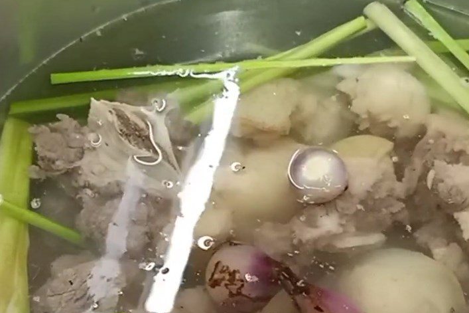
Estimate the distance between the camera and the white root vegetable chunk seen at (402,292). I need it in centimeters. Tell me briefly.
Somewhere near 51.5cm.

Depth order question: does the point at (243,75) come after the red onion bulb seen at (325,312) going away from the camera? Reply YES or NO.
YES.

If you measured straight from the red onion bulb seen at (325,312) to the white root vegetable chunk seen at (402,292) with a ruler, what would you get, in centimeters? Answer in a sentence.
I'd say 3.6cm.

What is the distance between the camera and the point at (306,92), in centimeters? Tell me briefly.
Maybe 57.2cm.

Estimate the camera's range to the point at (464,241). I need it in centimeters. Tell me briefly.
Maybe 53.5cm.

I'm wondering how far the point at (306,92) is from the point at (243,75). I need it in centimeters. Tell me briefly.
roughly 3.6cm

